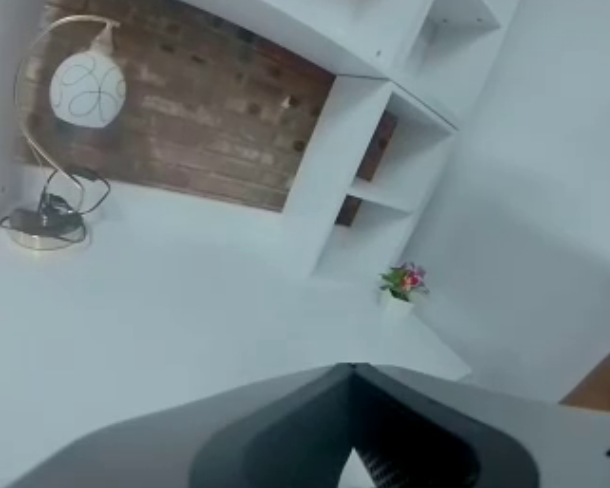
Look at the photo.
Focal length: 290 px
The distance separating the surface at (504, 12) and the surface at (546, 78) is roughly 24.0 centimetres.
The estimated depth of the surface at (504, 12) from the camera is 52.8 centimetres.
Taking depth into account, the surface at (510, 71) and the surface at (343, 84) are 59.0 centimetres apart.
Comparing how far the surface at (572, 337) and the surface at (510, 71) are from the camera, the farther is the surface at (510, 71).
